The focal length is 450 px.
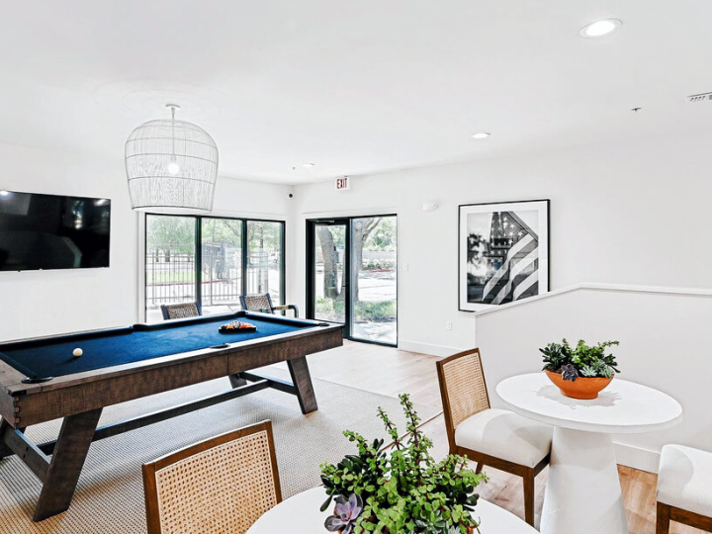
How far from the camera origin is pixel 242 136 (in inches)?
161

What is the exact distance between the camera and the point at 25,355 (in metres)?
2.67

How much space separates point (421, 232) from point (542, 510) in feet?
13.3

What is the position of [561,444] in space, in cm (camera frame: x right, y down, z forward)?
(92, 80, 212)

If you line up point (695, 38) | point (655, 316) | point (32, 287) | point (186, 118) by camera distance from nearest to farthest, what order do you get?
point (695, 38) < point (655, 316) < point (186, 118) < point (32, 287)

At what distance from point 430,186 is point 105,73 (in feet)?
13.6

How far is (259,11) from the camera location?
1970mm

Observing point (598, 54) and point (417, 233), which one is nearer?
point (598, 54)

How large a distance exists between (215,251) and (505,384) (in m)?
4.94

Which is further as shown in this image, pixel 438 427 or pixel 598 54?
pixel 438 427

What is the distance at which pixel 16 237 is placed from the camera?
13.6ft

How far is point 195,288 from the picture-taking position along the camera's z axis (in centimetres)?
603

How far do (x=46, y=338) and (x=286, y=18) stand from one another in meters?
2.66

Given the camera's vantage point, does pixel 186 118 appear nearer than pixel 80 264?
Yes

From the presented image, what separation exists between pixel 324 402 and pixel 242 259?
10.8ft

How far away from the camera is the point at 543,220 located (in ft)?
16.4

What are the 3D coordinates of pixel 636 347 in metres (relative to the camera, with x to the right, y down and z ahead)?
(1.69, 0.49, 2.90)

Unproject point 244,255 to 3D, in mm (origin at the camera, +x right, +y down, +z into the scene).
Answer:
(-1713, -175, 6740)

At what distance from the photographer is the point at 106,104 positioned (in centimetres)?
306

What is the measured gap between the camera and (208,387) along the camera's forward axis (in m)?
4.44

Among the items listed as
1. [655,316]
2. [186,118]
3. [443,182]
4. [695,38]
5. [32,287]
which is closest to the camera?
[695,38]

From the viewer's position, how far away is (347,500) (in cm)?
94

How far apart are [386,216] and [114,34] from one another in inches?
183
